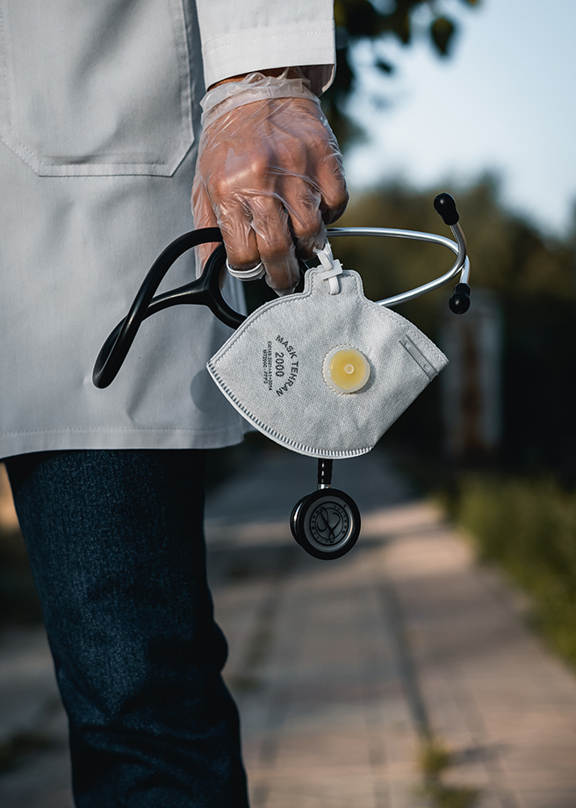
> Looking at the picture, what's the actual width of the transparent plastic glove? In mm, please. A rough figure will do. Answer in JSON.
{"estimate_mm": 94}
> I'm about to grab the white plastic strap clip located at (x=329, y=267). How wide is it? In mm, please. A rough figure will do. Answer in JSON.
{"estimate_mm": 16}
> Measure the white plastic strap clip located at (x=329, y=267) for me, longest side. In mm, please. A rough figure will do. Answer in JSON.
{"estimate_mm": 32}
